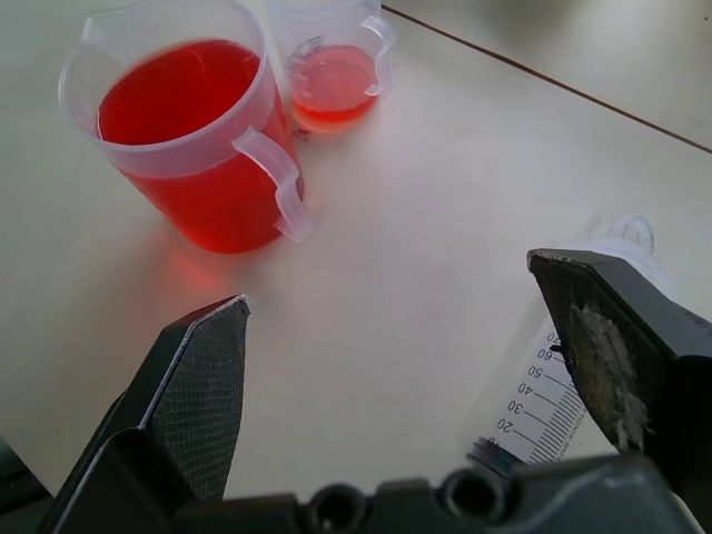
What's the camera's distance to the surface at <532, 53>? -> The depth is 323 mm.
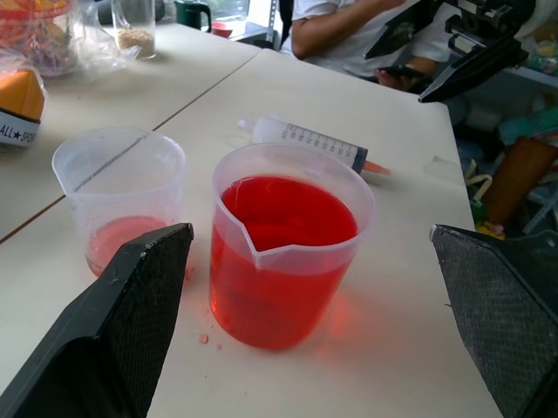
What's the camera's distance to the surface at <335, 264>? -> The depth is 181 mm.
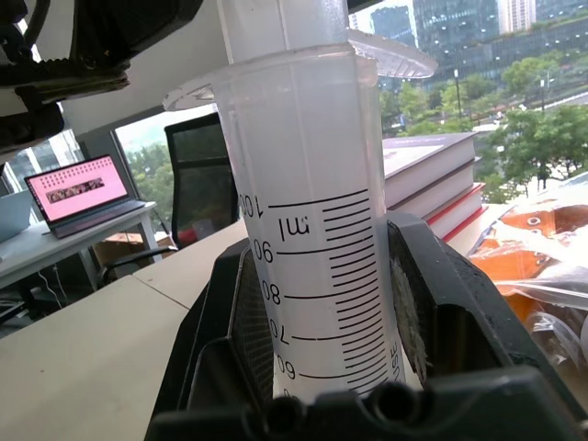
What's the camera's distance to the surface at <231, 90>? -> The depth is 73 mm.
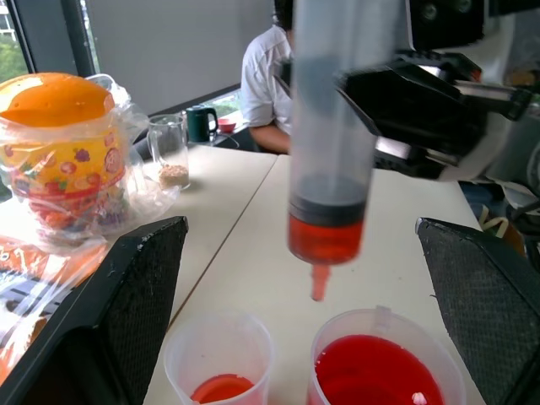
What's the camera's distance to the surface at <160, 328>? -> The depth is 77 mm.
